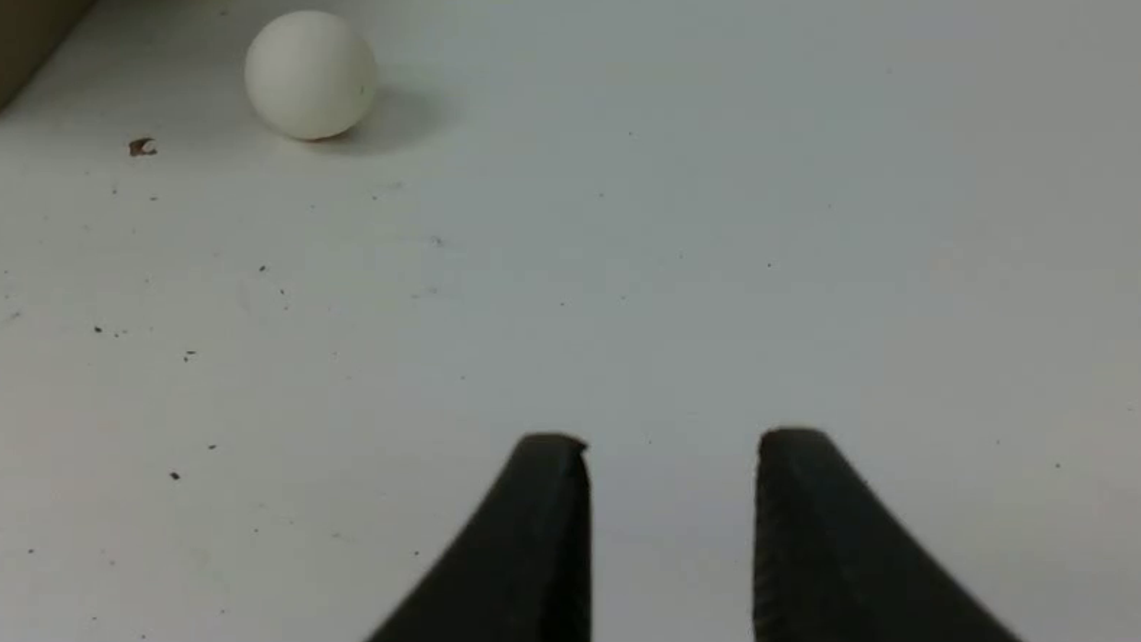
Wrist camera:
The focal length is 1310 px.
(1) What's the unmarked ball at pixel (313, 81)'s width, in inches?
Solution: 1.6in or so.
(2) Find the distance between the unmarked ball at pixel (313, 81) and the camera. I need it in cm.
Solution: It's 40.8cm away.
